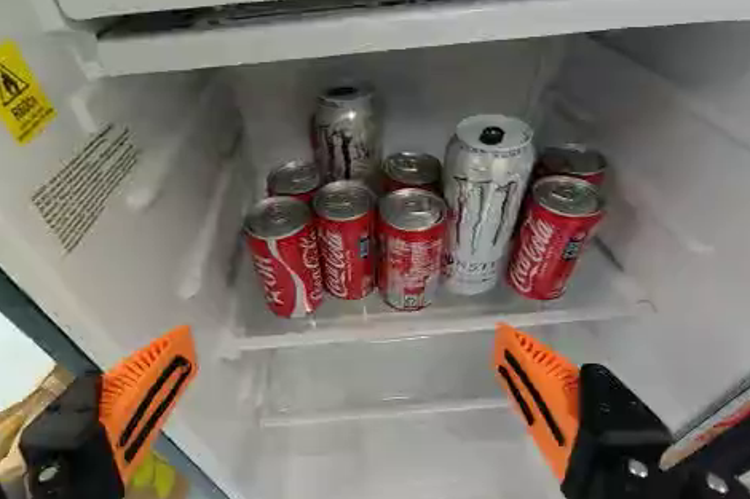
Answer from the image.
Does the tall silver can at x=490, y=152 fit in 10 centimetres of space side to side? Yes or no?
yes
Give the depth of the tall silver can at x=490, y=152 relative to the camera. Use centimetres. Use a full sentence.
From the viewpoint of this photo, the tall silver can at x=490, y=152 is 27 centimetres away.
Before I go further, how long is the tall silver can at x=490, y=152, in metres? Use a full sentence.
Tip to tip, the tall silver can at x=490, y=152 measures about 0.15 metres.
